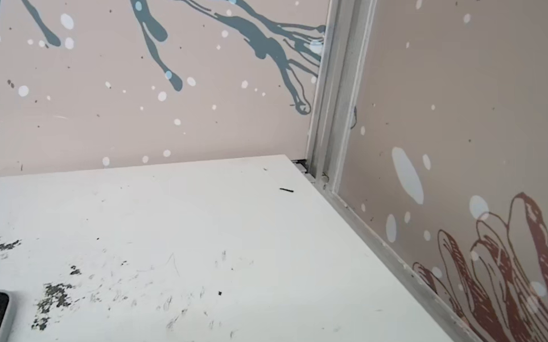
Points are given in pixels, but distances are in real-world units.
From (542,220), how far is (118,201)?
360 mm

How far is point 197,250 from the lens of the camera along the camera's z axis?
1.111ft

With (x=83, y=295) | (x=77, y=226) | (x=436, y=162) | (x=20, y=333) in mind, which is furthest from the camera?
(x=436, y=162)

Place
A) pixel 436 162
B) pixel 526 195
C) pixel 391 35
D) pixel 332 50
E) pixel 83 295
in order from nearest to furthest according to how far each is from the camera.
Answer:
pixel 83 295 → pixel 526 195 → pixel 436 162 → pixel 391 35 → pixel 332 50

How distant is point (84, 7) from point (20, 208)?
211mm

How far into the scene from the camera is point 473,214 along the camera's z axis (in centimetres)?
35.2

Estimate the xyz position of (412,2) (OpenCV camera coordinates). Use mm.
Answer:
(123, -144, 410)

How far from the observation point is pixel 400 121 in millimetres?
433

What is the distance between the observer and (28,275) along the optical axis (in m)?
0.28

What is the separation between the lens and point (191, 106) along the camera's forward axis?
1.586 ft

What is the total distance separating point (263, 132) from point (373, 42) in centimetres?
16.0

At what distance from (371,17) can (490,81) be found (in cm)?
17.5

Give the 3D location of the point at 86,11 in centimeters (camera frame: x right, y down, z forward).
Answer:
(-20.3, -16.0, 40.3)

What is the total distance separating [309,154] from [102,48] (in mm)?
297

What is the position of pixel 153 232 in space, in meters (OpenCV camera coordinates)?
(-0.117, 0.055, 0.352)

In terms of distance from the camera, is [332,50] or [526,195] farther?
[332,50]

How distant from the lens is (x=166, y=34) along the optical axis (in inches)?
17.43

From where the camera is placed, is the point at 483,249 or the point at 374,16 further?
the point at 374,16

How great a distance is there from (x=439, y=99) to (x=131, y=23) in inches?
12.52

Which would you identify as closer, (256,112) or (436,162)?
(436,162)

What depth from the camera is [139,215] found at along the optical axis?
14.75 inches

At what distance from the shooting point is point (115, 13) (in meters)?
0.41

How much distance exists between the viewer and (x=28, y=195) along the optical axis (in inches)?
14.95
